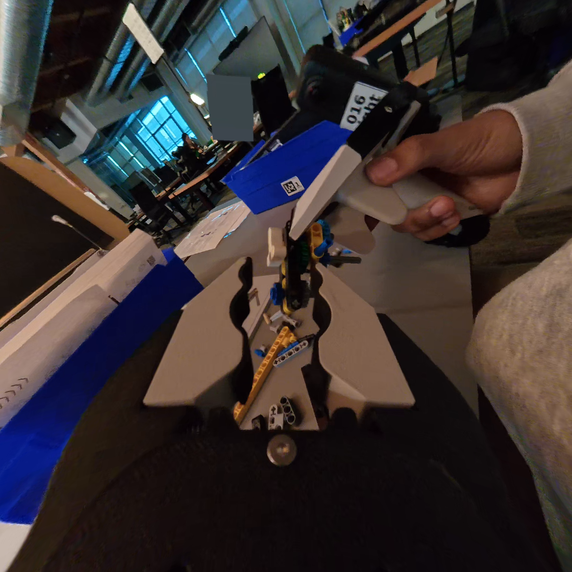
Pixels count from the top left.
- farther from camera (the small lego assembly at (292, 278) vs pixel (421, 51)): pixel (421, 51)
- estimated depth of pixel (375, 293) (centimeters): 22.5
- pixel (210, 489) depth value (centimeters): 4.5
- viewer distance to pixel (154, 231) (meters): 3.967
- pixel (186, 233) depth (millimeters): 4229
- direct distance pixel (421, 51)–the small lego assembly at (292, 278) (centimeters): 483.9
